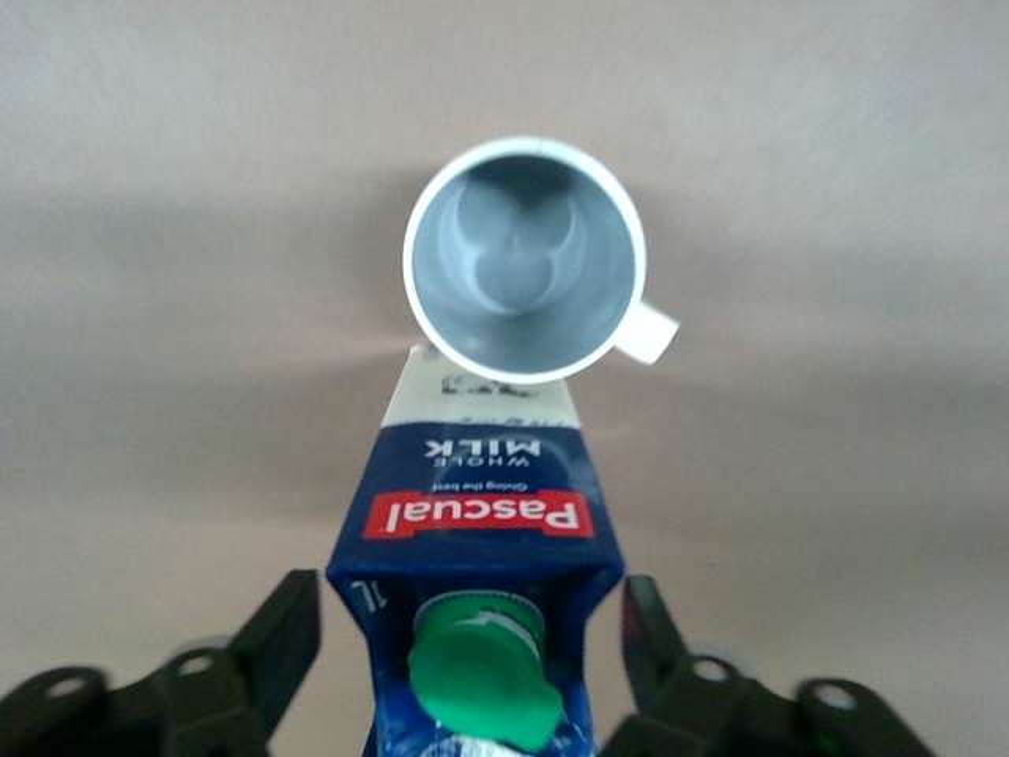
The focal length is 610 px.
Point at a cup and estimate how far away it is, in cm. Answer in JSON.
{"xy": [524, 259], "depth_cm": 29.1}
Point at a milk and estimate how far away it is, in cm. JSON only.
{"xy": [481, 527], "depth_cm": 15.0}
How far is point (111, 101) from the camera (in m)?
0.270
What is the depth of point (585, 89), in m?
0.273
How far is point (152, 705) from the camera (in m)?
0.103
